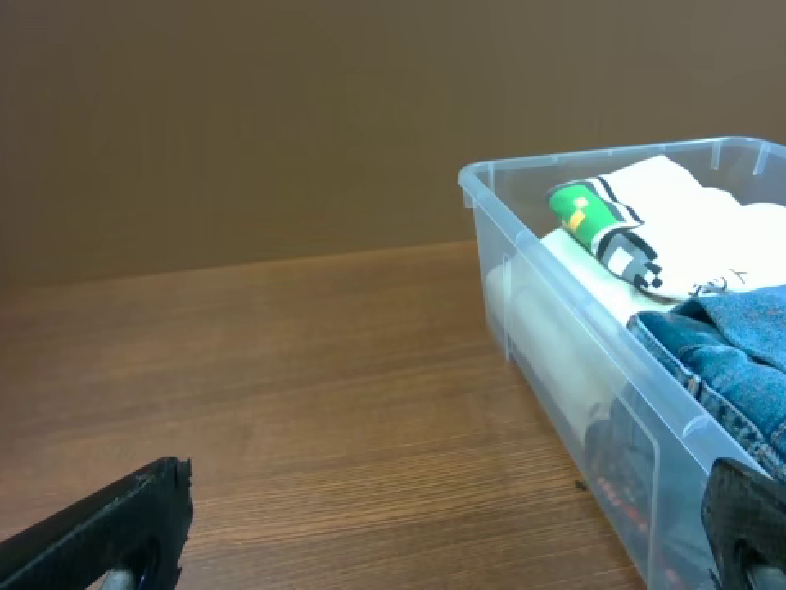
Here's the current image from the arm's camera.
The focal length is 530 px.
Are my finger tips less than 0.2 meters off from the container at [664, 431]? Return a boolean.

True

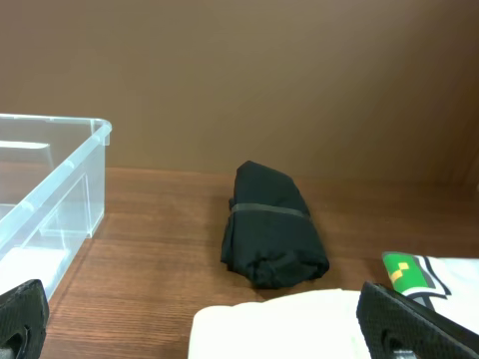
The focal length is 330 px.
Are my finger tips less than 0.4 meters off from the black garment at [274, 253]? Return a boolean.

True

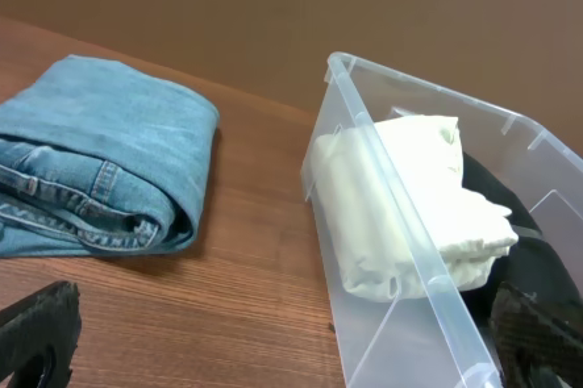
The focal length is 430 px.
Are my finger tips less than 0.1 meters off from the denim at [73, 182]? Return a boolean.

False

